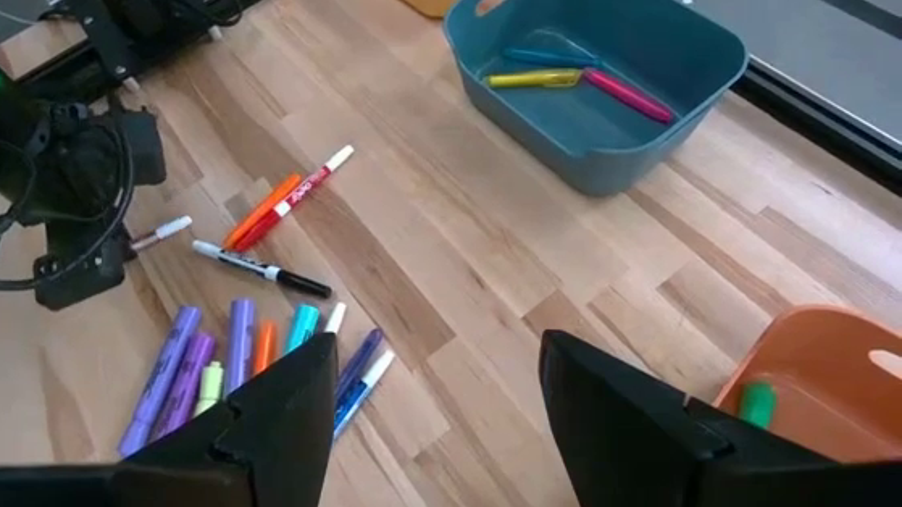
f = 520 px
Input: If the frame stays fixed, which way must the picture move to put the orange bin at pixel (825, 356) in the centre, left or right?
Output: Left
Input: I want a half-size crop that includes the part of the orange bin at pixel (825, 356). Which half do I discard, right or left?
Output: Left
